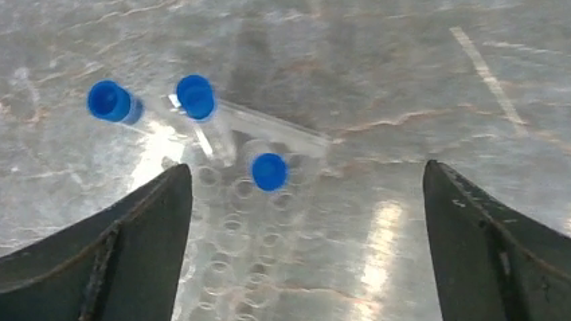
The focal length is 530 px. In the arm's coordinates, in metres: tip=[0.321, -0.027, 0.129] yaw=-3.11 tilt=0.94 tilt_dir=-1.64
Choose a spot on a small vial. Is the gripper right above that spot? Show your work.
Small vial: pixel (194, 90)
Spot straight below the gripper: (296, 171)
Error right in the picture ≈ -0.034 m
Error up in the picture ≈ 0.027 m
Picture right, in the arm's axes = (cos(yaw), sin(yaw)) = (cos(-3.11), sin(-3.11)) = (-1.000, -0.032)
Picture up, in the arm's axes = (-sin(yaw), cos(yaw)) = (0.032, -1.000)
Move = error right * picture right + error up * picture up = -0.034 * (-1.000, -0.032) + 0.027 * (0.032, -1.000) = (0.035, -0.026) m
Target = tip + move = (0.321, -0.027) + (0.035, -0.026) = (0.356, -0.053) m
Distance to move = sqrt(0.035^2 + (-0.026)^2) = 0.044 m
Lined up (within 0.02 m)? 0.044 >= 0.02, so no
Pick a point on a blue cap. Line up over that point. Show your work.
Blue cap: pixel (269, 169)
Spot straight below the gripper: (296, 171)
Error right in the picture ≈ -0.010 m
Error up in the picture ≈ 0.001 m
Picture right, in the arm's axes = (cos(yaw), sin(yaw)) = (cos(-3.11), sin(-3.11)) = (-1.000, -0.032)
Picture up, in the arm's axes = (-sin(yaw), cos(yaw)) = (0.032, -1.000)
Move = error right * picture right + error up * picture up = -0.010 * (-1.000, -0.032) + 0.001 * (0.032, -1.000) = (0.010, -0.001) m
Target = tip + move = (0.321, -0.027) + (0.010, -0.001) = (0.331, -0.028) m
Distance to move = sqrt(0.010^2 + (-0.001)^2) = 0.010 m
Lined up before the move (within 0.02 m)? 0.010 < 0.02, so yes
